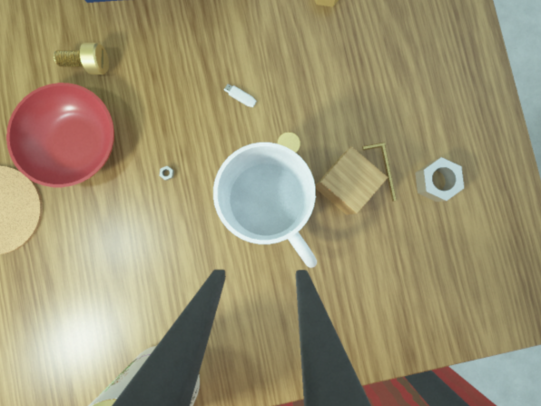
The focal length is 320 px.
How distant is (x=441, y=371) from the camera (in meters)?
0.677

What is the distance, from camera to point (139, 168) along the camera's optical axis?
347 millimetres

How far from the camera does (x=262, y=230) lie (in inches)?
13.36

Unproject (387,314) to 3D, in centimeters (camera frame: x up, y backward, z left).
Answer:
(-11.7, -33.8, -12.3)

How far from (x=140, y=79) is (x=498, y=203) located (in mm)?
411

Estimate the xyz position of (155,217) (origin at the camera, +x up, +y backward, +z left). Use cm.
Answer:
(-1.5, -34.4, 12.2)

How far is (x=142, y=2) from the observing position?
14.09 inches

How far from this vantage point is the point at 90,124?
13.63 inches

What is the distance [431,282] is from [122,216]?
1.100 ft

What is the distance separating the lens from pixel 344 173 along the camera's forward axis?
0.987ft

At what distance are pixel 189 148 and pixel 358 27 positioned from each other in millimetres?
229

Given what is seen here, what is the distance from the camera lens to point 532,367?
1176 millimetres

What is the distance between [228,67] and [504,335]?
41.0cm

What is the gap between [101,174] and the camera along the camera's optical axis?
347mm

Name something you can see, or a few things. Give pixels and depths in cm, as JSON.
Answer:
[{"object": "bowl", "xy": [60, 134], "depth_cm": 34.6}, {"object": "block", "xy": [350, 182], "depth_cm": 30.0}, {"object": "coin", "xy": [290, 141], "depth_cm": 34.7}, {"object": "nut", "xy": [162, 173], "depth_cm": 34.3}, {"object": "plug", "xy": [240, 95], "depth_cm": 34.6}, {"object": "mug", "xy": [266, 196], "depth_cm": 34.1}]
